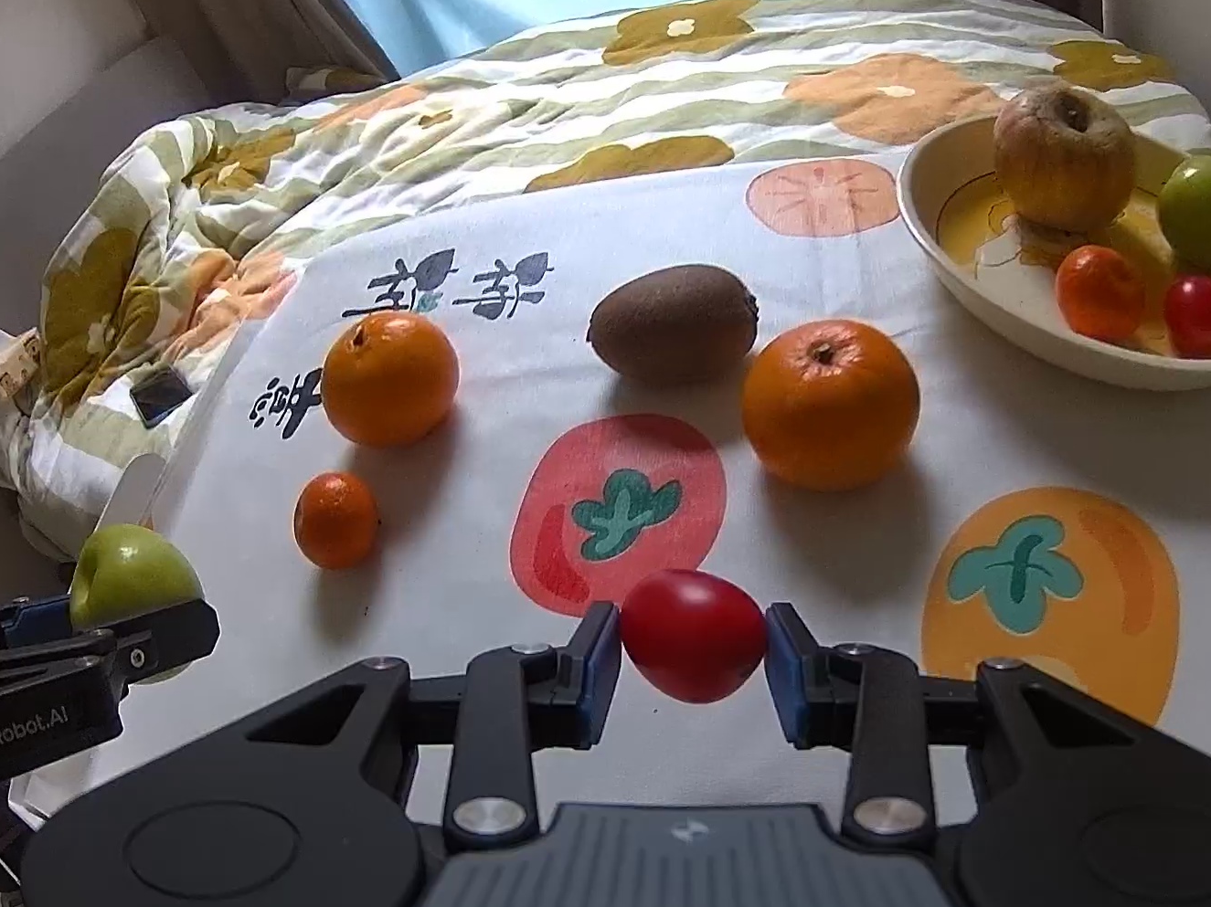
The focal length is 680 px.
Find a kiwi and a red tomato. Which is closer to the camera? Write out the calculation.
Kiwi: at (673, 322), depth ≈ 25.3 cm
Red tomato: at (693, 634), depth ≈ 12.9 cm
Depths: 12.9 < 25.3
Closer to the camera: red tomato
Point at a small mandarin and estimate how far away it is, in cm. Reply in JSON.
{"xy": [336, 520], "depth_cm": 22.9}
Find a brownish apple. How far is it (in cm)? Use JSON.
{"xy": [1064, 154], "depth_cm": 23.9}
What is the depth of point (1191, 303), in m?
0.213
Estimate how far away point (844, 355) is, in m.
0.206
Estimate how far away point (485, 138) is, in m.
0.912
